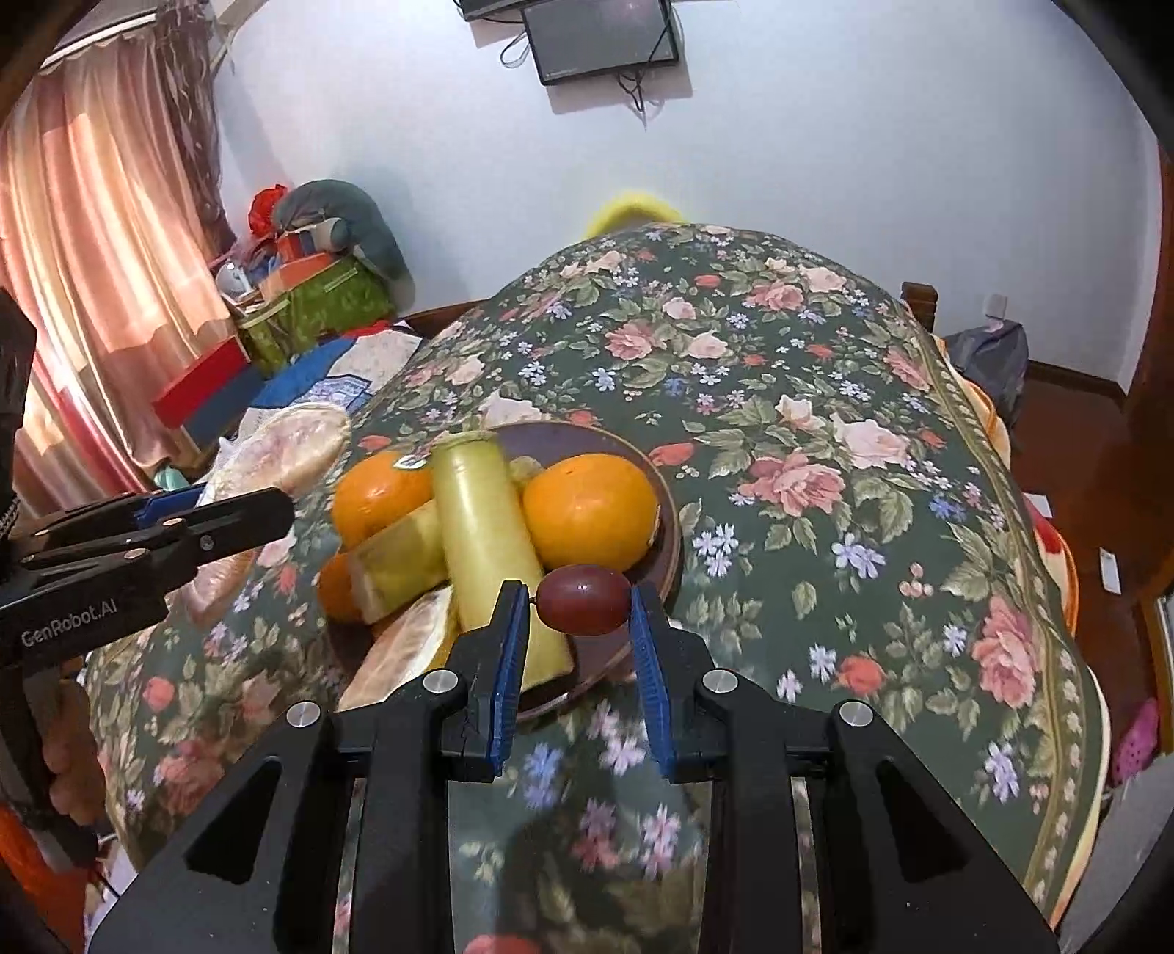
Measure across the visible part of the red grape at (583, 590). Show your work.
True size ≈ 2.0 cm
Edges: (583, 564), (583, 637)
Size in the image = 637 - 564 = 73 px
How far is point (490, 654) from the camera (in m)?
0.090
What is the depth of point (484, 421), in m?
0.330
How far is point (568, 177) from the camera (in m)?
1.152
